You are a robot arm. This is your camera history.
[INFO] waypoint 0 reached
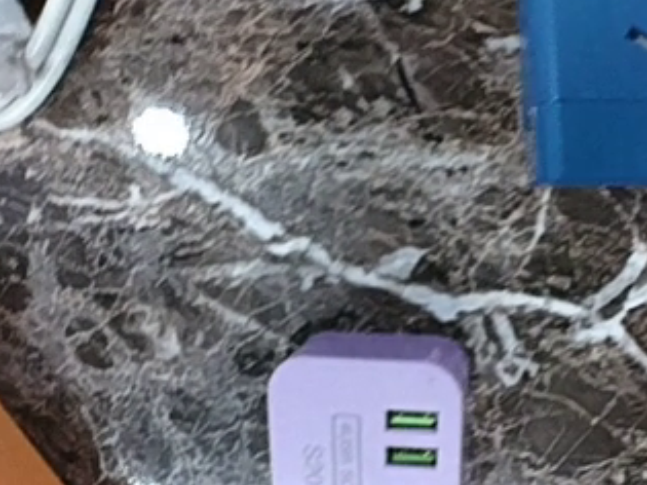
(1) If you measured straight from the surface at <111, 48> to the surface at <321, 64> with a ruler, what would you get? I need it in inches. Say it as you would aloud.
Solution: Three inches
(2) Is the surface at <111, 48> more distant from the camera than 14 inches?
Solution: No
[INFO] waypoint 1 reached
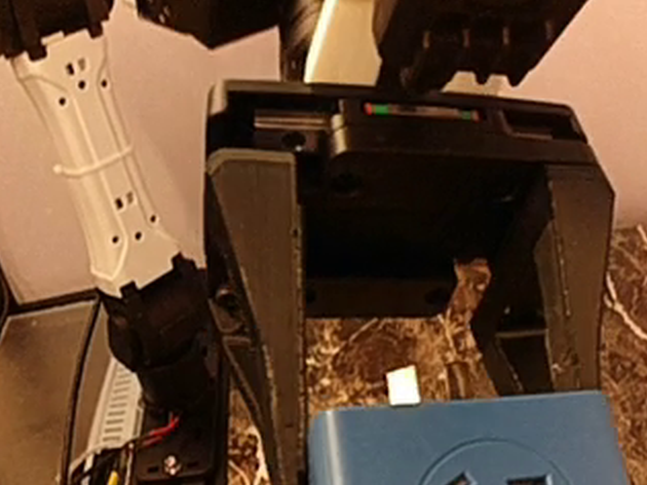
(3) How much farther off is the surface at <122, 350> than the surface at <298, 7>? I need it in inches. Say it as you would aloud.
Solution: Thirteen inches
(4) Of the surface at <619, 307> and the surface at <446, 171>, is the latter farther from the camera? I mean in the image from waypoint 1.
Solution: No
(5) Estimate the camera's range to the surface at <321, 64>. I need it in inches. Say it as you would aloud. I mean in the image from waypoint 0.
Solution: Eight inches
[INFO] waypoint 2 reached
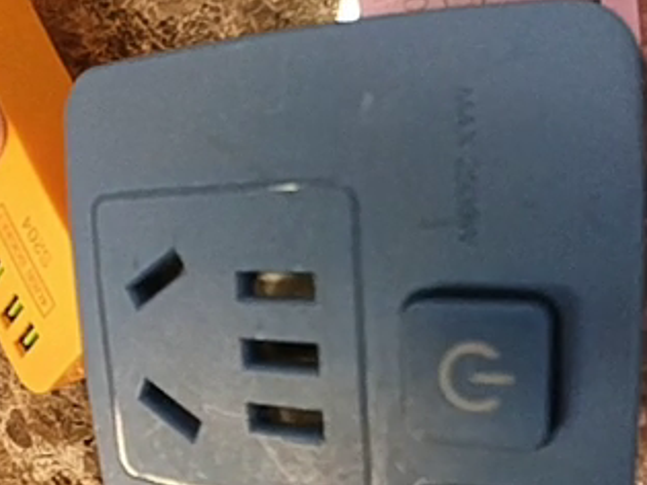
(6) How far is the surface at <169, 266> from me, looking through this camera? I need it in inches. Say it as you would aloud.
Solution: Three inches
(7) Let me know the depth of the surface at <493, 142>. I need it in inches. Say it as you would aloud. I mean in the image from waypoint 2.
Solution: Two inches
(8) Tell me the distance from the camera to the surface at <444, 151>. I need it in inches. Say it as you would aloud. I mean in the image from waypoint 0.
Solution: Seven inches
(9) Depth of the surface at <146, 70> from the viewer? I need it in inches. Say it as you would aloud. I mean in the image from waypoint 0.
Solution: Eight inches
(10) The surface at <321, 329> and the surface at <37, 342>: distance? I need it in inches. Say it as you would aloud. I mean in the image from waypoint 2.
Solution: Six inches
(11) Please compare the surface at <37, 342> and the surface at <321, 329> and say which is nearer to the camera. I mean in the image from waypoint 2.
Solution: The surface at <321, 329>
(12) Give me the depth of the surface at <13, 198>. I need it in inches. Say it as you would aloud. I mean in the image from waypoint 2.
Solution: Seven inches
